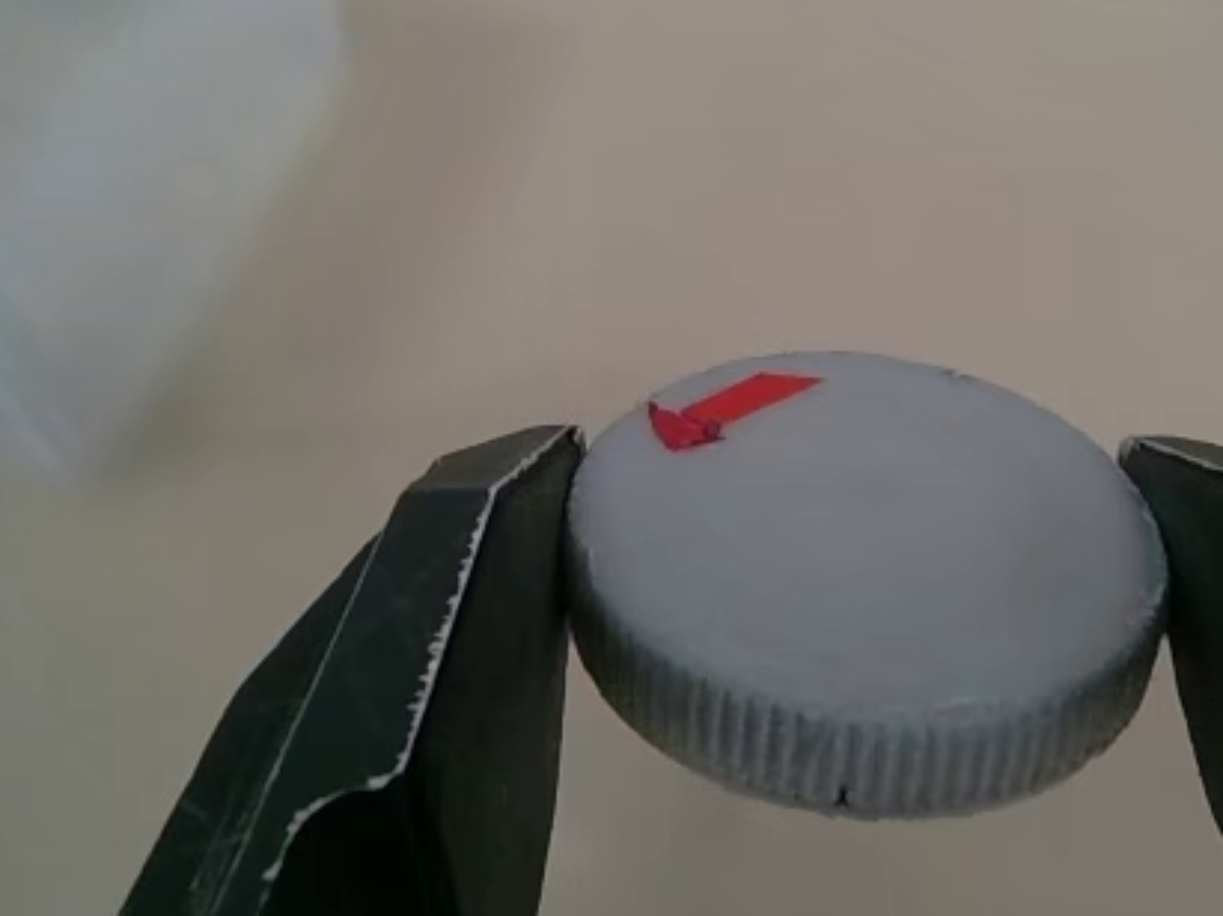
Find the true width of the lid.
0.04 m
